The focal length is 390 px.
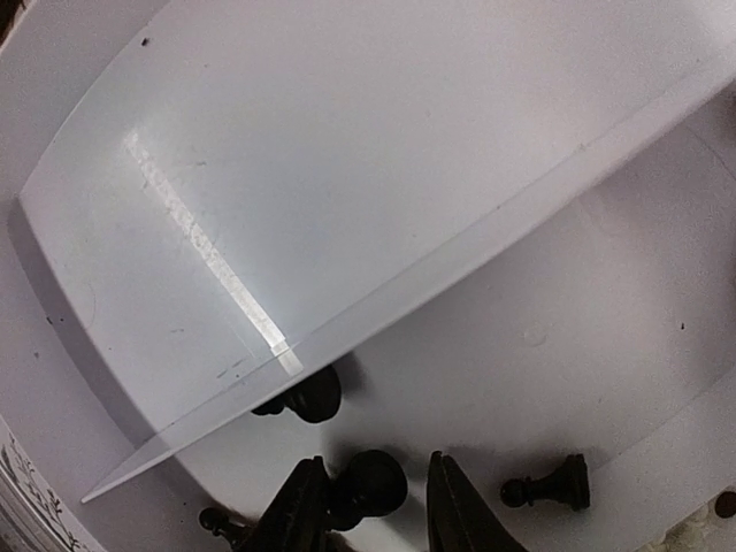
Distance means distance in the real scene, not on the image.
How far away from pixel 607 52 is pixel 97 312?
0.520ft

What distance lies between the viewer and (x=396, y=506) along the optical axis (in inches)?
3.58

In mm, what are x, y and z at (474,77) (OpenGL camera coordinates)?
(23, 43, -77)

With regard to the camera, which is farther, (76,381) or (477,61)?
(76,381)

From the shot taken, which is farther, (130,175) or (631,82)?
(130,175)

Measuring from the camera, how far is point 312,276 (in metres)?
0.090

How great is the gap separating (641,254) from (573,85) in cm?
4.3

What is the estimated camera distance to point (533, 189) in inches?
3.11

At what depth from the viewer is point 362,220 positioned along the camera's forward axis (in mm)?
86

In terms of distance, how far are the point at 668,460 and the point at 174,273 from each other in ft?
0.465

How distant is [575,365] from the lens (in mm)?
85

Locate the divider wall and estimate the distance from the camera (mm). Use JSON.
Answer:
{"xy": [483, 242], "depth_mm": 79}

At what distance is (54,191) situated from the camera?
0.098m

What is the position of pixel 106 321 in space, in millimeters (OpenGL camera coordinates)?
(-81, -15, -102)

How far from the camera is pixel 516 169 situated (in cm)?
7.9

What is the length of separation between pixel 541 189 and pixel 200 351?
0.094 meters

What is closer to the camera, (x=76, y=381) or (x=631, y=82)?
(x=631, y=82)

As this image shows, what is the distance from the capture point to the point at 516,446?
0.299 feet
